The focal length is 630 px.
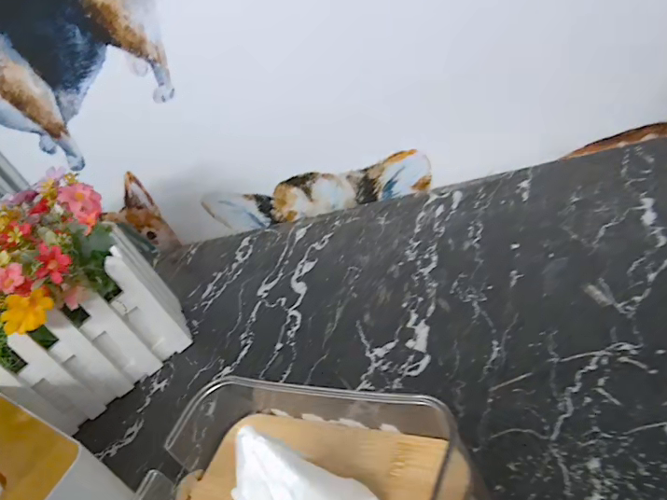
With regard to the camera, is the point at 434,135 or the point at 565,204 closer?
the point at 565,204

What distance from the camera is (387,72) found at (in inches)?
23.98

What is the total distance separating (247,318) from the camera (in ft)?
2.056

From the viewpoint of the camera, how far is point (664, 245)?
43.8cm

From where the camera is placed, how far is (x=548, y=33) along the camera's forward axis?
54.1cm

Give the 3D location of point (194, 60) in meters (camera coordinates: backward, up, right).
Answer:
(-0.674, 0.181, -0.145)

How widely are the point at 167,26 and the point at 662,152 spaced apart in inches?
18.83

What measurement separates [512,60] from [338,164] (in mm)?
213

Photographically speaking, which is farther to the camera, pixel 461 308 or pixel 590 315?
pixel 461 308

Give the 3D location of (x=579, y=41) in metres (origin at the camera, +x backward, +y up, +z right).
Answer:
(-0.537, 0.158, 0.204)

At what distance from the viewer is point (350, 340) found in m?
0.531

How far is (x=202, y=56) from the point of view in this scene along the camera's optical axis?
669 mm

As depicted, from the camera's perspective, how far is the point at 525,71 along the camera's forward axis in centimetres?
56.6

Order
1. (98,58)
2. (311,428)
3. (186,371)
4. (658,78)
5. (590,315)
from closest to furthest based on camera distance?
(311,428)
(590,315)
(658,78)
(186,371)
(98,58)

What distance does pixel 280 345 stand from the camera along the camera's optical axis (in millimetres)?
572

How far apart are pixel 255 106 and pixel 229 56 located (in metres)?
0.055

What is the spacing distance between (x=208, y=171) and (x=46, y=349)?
0.275 metres

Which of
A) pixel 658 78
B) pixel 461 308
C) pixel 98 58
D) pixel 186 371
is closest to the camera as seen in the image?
pixel 461 308

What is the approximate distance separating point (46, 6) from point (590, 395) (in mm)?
643

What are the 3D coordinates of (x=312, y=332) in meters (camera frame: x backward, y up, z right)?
(-0.559, -0.071, -0.019)

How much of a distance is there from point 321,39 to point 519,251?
26.7cm

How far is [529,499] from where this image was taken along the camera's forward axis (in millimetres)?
354

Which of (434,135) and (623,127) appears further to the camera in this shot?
(434,135)
